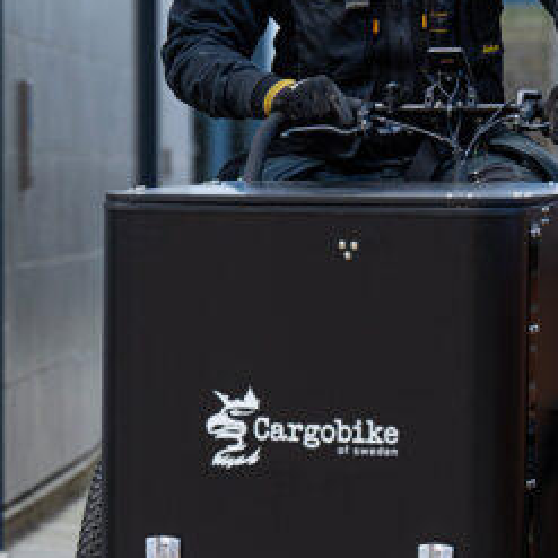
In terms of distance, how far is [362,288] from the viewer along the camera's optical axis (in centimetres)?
367

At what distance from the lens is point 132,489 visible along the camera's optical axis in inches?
149

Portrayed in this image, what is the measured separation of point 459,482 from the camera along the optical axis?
366 centimetres

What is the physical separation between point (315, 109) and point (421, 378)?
1.72ft

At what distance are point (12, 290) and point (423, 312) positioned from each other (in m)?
4.77

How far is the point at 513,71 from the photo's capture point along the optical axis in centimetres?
1793

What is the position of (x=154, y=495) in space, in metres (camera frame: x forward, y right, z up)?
(3.78, -0.19, -0.33)

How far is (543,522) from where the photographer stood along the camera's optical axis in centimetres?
382

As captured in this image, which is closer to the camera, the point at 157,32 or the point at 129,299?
the point at 129,299

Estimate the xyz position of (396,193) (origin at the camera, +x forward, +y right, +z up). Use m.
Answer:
(3.64, 0.17, 0.13)

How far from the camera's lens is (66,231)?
969cm

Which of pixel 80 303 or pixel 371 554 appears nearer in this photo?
pixel 371 554

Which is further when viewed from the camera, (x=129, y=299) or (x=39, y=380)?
(x=39, y=380)

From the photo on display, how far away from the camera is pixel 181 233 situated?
3726mm

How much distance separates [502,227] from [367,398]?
330 millimetres

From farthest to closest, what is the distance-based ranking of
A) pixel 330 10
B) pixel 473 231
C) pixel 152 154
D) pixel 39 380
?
pixel 152 154 > pixel 39 380 > pixel 330 10 > pixel 473 231

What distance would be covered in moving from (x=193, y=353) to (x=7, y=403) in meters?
4.48

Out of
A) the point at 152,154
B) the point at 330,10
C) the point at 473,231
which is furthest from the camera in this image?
the point at 152,154

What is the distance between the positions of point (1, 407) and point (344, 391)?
4.40m

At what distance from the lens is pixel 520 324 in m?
3.66

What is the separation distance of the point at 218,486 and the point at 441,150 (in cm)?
86

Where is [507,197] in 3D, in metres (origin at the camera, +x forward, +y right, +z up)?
(3.62, 0.34, 0.12)

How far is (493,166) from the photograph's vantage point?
4.23 m
